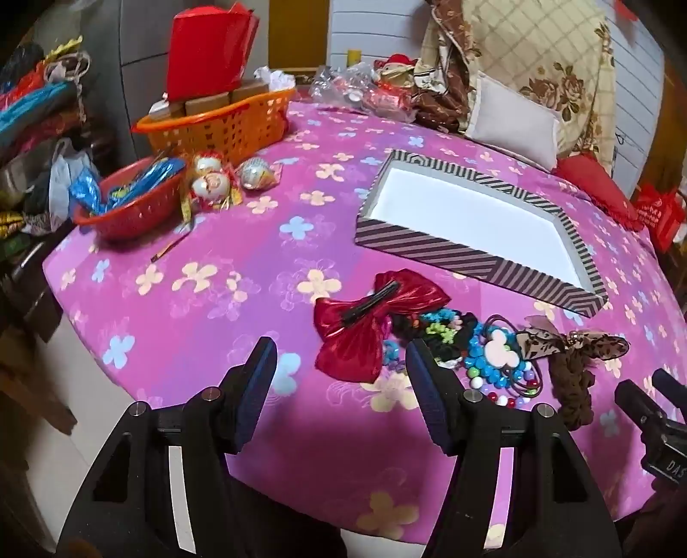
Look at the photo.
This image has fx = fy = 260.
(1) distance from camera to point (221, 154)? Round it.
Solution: That's 0.34 m.
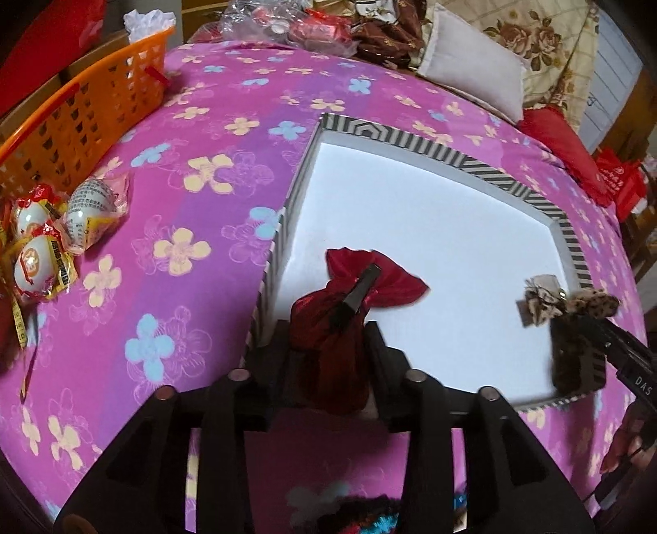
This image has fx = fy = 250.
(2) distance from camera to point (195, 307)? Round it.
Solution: That's 0.14 m.
